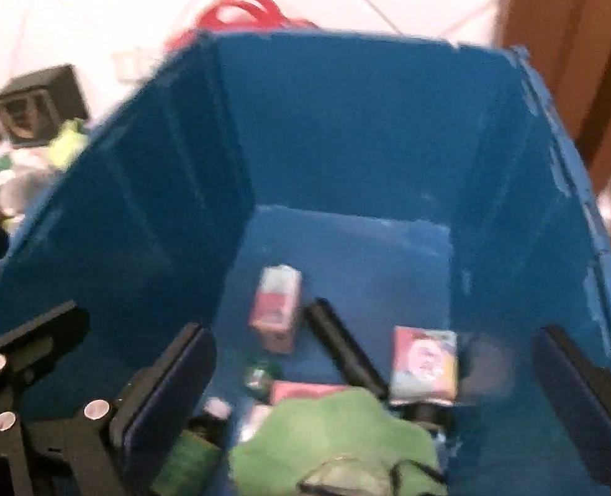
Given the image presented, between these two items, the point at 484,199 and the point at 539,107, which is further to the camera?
the point at 484,199

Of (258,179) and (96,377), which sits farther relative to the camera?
(258,179)

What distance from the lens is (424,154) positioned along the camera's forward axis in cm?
49.5

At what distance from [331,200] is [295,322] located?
0.714 feet

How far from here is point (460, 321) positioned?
1.422 ft

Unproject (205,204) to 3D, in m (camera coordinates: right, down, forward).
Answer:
(-0.128, -0.053, 0.474)

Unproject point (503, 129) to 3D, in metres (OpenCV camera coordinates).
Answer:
(0.212, -0.127, 0.360)

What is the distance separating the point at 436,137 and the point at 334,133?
5.39 inches

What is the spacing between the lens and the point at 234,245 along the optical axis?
0.567 metres

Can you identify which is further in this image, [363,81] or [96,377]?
[363,81]

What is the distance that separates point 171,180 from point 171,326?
16.1 centimetres

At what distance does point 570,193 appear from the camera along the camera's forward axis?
213 millimetres

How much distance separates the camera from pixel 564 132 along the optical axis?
241 mm

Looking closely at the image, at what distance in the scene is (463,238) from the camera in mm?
480

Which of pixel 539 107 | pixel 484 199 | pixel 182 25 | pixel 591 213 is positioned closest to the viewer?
pixel 591 213

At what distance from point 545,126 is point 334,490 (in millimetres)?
380

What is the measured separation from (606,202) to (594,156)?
0.161m

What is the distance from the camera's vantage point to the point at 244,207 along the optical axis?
588 mm

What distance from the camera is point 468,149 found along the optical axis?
0.470 meters

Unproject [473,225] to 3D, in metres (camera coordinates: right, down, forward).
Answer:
(0.207, -0.027, 0.442)

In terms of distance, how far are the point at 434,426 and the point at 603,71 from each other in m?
0.676

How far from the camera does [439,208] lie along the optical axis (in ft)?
1.829

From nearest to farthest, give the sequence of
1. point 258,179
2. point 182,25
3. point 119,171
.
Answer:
point 119,171 → point 258,179 → point 182,25
